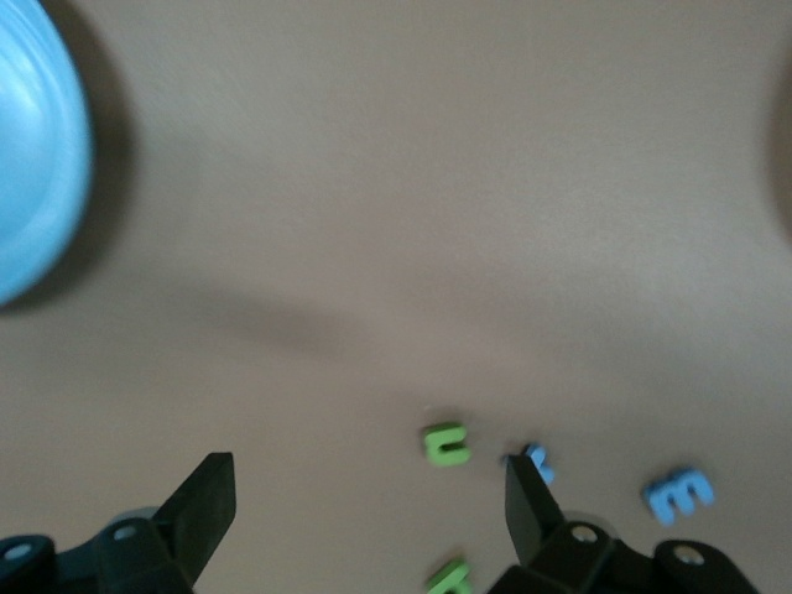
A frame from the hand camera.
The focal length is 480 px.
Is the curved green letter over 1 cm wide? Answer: Yes.
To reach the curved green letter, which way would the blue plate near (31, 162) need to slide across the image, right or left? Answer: Right.
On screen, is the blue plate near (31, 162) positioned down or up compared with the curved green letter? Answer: Up.
